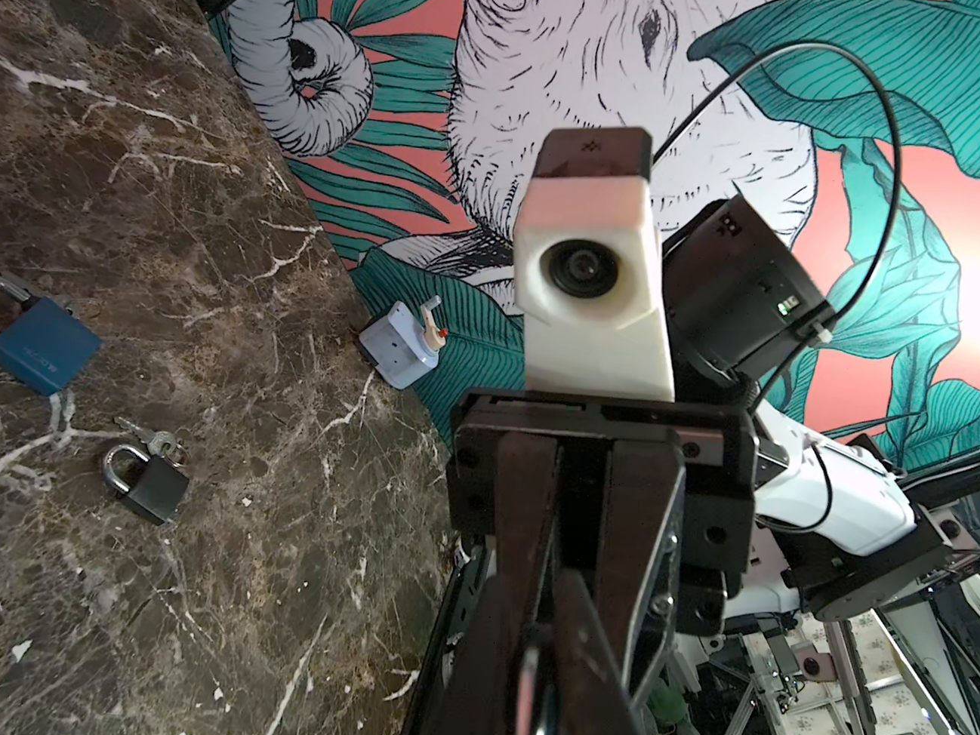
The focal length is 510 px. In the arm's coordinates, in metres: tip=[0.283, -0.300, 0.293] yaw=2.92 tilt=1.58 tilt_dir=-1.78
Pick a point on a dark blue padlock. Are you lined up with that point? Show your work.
Dark blue padlock: pixel (45, 346)
Going straight down, the gripper lands: left of the image
Gap right in the image ≈ -0.089 m (measured parallel to the ground, though from here the point appears right of the landing spot)
Gap up in the image ≈ 0.195 m
Image right, in the arm's axes = (cos(yaw), sin(yaw)) = (cos(2.92), sin(2.92)) = (-0.976, 0.220)
Image up, in the arm's axes = (-sin(yaw), cos(yaw)) = (-0.220, -0.976)
Move = gap right * image right + gap up * image up = -0.089 * (-0.976, 0.220) + 0.195 * (-0.220, -0.976) = (0.044, -0.210) m
Target = tip + move = (0.283, -0.300) + (0.044, -0.210) = (0.327, -0.510) m
Distance to move = sqrt(0.044^2 + (-0.210)^2) = 0.215 m
Lined up (within 0.02 m)? 0.215 >= 0.02, so no
